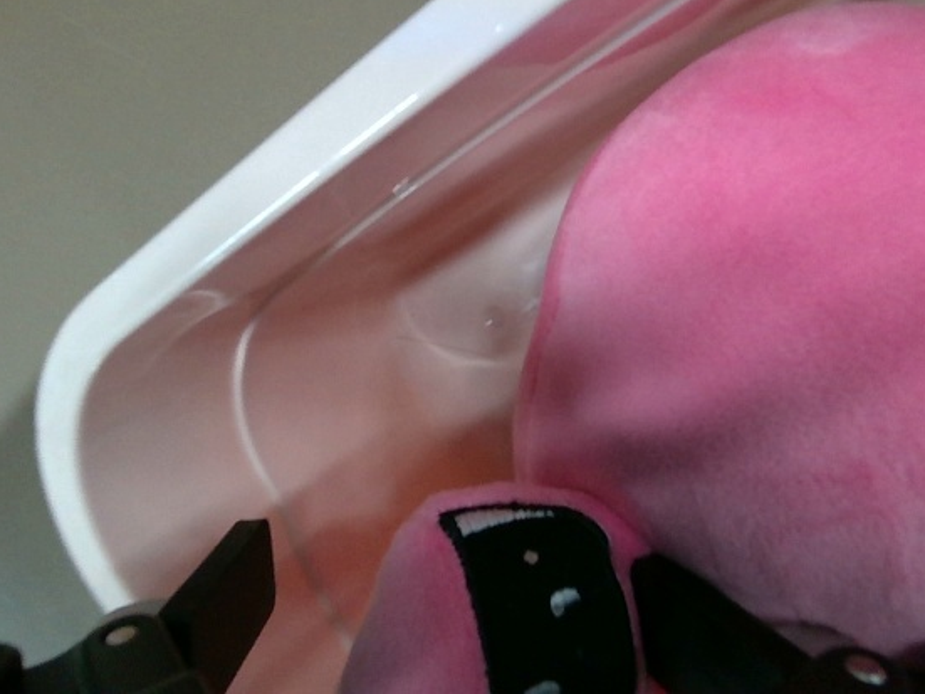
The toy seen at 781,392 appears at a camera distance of 13 centimetres.
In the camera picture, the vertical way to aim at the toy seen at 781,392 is up.
